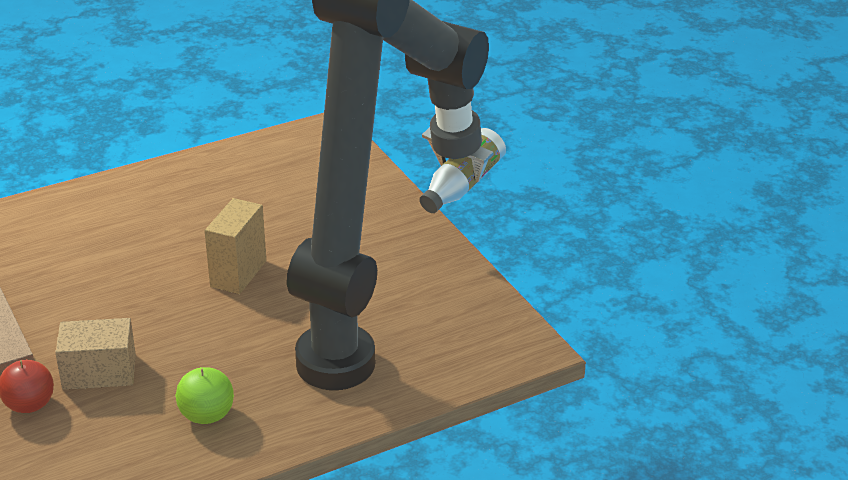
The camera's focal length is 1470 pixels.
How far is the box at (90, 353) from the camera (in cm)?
173.4
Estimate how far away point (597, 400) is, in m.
2.766
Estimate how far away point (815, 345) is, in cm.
290.1
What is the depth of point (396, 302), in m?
1.951
